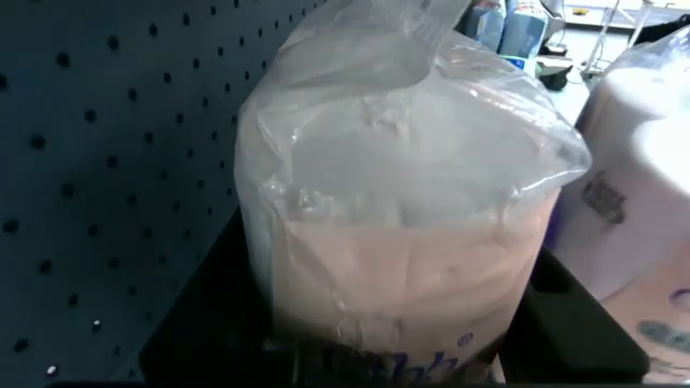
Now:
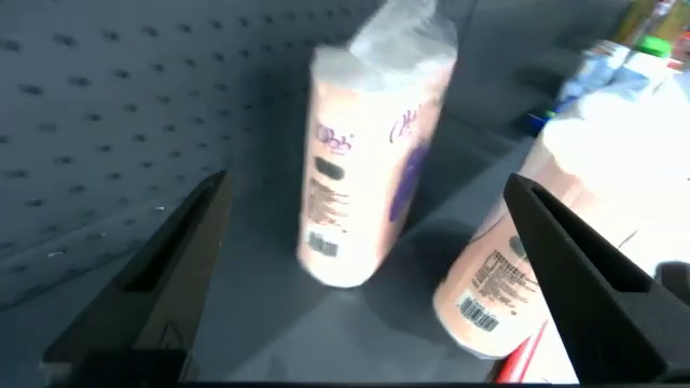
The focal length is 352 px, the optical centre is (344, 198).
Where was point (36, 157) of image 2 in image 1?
out of view
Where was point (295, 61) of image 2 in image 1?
[198, 138]
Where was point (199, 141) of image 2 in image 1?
[89, 333]
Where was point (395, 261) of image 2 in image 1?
hidden
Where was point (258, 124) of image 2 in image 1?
[175, 249]
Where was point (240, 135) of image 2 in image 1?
[155, 279]
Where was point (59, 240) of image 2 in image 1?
out of view
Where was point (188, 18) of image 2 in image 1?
out of view
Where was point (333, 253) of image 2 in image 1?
out of view
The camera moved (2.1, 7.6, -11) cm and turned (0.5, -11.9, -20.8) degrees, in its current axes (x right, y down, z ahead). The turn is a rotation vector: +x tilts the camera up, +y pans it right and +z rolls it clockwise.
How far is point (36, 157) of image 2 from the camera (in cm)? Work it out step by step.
Same point in image 1: out of view, so can't triangulate
Depth ≈ 21.8 cm
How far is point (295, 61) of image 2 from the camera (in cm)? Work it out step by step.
Same point in image 1: (198, 138)
Lens distortion: small
With the camera's turn undone = (198, 138) rotated by (-0.5, 11.9, 20.8) degrees = (305, 112)
Shift in y = 112 - 61 = 51 px
Pixels from centre = 112 - 198 = -86 px
Depth = (focal length * move down - pixels from centre * move ahead) / shift = (352 * 7.6 - (-86) * (-11)) / 51 = (2675.2 - 946) / 51 = 1729.2 / 51 = 33.9 cm
